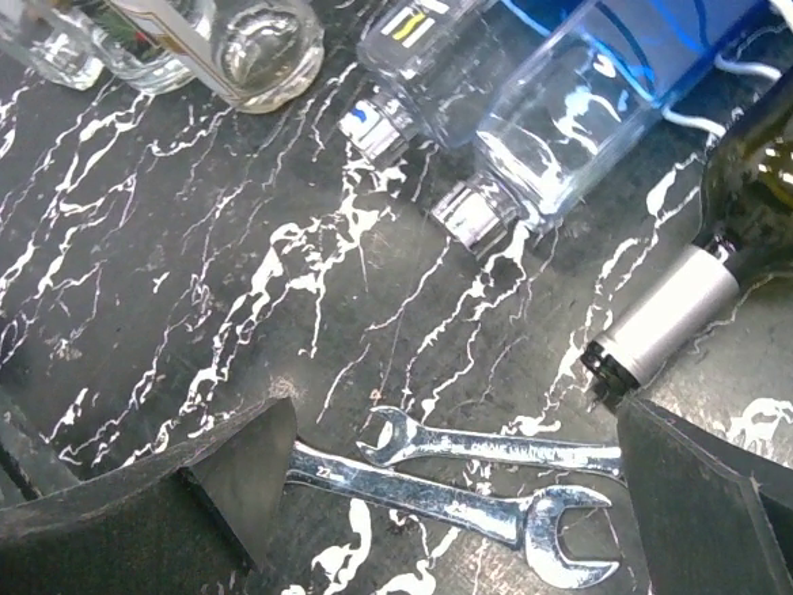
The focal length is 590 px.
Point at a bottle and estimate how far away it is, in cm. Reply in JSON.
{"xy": [628, 55], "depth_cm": 25.7}
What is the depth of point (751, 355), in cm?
28.0
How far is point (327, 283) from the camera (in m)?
0.36
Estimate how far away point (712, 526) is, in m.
0.09
